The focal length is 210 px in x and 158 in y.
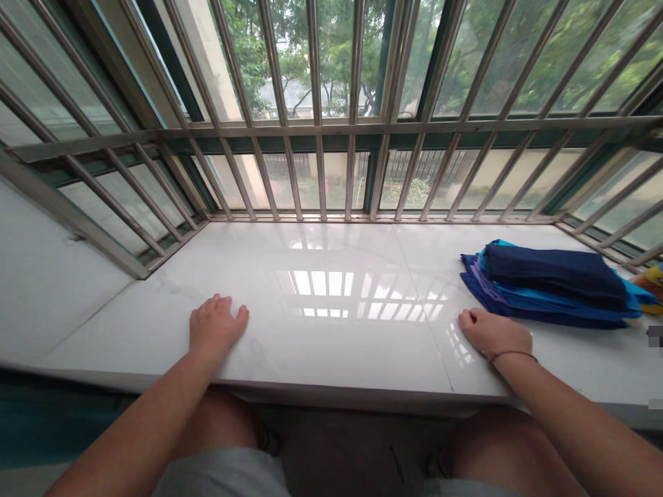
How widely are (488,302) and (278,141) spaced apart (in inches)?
35.47

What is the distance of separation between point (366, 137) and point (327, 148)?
0.13m

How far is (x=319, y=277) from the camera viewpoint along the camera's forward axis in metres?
1.33

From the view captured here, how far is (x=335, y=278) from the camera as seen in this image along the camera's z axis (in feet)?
4.32

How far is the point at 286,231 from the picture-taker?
949mm

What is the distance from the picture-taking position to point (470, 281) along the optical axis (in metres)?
0.60

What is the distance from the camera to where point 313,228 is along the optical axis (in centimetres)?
93.1

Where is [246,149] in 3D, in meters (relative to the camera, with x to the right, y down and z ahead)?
(-0.290, -0.443, 0.699)

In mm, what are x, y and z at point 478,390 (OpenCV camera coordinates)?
(257, 328, 396)

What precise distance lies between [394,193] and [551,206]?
12.389 feet

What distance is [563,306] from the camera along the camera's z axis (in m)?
0.47

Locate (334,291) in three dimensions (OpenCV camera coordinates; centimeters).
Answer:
(1.4, 37.1, 143.5)

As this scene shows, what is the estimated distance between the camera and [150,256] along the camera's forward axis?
2.324ft

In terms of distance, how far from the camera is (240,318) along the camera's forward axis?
1.652 feet

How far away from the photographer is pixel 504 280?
19.57 inches
